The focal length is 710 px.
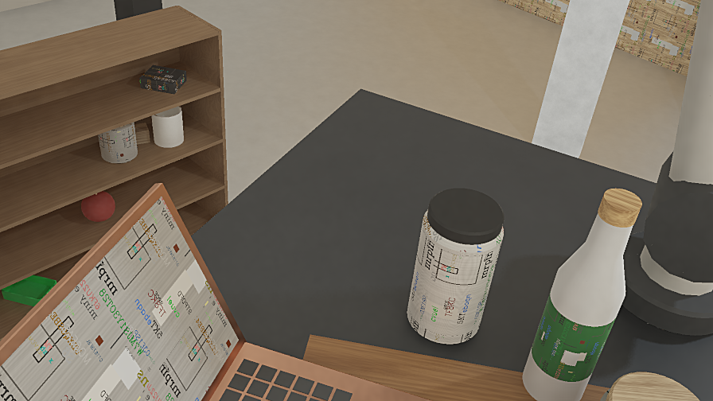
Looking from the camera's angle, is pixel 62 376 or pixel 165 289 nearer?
pixel 62 376

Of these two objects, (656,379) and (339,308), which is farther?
(339,308)

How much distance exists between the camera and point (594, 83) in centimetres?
257.5

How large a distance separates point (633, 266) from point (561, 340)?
221mm

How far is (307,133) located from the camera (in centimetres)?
277.5

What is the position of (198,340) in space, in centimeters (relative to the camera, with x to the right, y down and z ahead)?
(-14.2, 12.6, 64.4)

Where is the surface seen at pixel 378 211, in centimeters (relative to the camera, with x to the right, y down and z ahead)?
(2.8, 1.4, 91.3)

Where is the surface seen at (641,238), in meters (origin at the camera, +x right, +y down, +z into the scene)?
(0.341, 0.045, 0.854)

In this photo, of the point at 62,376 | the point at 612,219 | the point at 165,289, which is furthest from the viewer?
the point at 165,289

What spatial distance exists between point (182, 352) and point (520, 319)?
366 mm

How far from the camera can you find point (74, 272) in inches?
20.75

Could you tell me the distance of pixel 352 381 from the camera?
2.231 feet

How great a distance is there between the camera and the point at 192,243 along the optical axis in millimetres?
651

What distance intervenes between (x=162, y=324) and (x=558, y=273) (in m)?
0.346

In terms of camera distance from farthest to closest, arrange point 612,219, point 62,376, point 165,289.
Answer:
point 165,289
point 612,219
point 62,376

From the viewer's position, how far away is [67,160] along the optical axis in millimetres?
1733

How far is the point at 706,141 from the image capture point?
2.247 ft

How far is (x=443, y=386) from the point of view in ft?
2.293

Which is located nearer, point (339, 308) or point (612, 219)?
point (612, 219)

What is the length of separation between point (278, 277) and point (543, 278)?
0.308 metres

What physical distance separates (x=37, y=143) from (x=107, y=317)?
1104mm

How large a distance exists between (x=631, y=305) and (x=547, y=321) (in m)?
0.194

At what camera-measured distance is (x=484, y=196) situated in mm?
698
